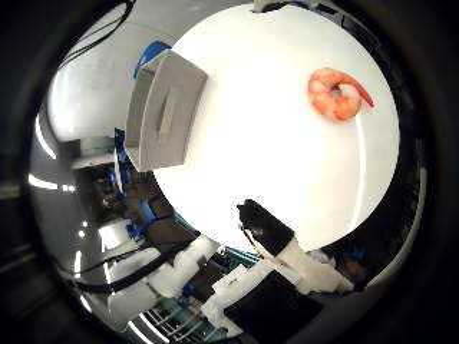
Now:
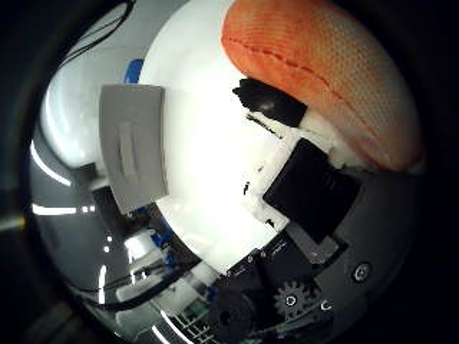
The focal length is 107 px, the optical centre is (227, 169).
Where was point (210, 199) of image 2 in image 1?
[238, 158]
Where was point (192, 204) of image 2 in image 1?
[216, 166]
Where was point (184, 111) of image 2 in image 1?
[229, 96]
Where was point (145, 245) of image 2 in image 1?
[120, 235]
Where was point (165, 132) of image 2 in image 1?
[201, 108]
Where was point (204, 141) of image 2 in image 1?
[244, 117]
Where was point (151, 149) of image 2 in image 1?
[185, 118]
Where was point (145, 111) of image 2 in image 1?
[191, 86]
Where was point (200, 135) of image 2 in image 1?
[241, 113]
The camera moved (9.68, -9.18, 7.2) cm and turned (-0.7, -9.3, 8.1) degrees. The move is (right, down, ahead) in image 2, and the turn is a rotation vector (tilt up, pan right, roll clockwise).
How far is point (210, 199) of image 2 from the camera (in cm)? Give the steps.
Match in image 1: (238, 158)
Lens distortion: small
With the camera's turn undone = (238, 158) rotated by (0.7, 9.3, -8.1) degrees = (254, 154)
Parallax in y = 154 - 199 = -45 px
Pixels from centre = 154 - 169 = -15 px
Depth = (focal length × move down - pixels from centre × move ahead) / parallax = (107 × (-9.18) - (-15) × 7.2) / (-45) = (-982.26 - (-108)) / (-45) = -874.26 / (-45) = 19.4 cm
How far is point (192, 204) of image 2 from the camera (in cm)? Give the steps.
Match in image 1: (216, 166)
Lens distortion: small
With the camera's turn undone = (216, 166) rotated by (0.7, 9.3, -8.1) degrees = (233, 165)
Parallax in x = 233 - 192 = 41 px
Pixels from centre = 233 - 227 = 6 px
Depth = (focal length × move right - pixels from centre × move ahead) / parallax = (107 × 9.68 - 6 × 7.2) / 41 = (1035.76 - 43.2) / 41 = 992.56 / 41 = 24.2 cm
